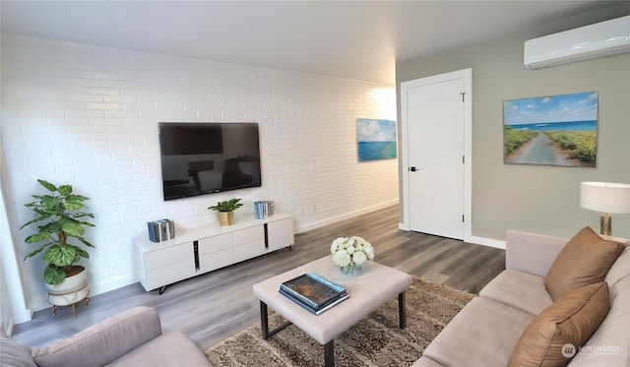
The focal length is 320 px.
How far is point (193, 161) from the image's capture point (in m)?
3.64

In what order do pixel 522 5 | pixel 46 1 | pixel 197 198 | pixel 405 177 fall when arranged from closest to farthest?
1. pixel 46 1
2. pixel 522 5
3. pixel 197 198
4. pixel 405 177

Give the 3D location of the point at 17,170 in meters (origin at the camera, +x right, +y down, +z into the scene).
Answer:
(-2.51, -0.11, 2.71)

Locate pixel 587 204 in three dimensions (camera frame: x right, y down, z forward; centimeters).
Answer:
(199, 15, 234)

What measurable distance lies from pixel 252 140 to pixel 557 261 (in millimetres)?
3369

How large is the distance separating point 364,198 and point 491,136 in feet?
8.42

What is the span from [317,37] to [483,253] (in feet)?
9.83

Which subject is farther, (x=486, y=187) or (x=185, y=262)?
(x=486, y=187)

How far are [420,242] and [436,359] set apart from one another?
2910 mm

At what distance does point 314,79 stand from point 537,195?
3.29 metres

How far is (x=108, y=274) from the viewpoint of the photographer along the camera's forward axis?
126 inches

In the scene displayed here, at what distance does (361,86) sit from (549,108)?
299 cm

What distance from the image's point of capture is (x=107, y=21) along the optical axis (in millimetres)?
2523

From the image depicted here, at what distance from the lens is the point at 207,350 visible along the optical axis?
215cm

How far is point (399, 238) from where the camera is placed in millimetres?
4383

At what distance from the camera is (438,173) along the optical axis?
429cm

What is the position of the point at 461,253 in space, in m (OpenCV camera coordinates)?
(1.69, 0.81, 3.72)

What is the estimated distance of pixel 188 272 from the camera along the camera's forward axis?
3.24 m

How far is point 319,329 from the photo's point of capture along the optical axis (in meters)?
1.65

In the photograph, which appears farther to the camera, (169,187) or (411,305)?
(169,187)

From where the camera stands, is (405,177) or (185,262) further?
(405,177)

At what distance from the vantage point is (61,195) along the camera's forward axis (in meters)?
2.75

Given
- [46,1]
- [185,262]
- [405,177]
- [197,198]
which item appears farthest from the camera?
[405,177]
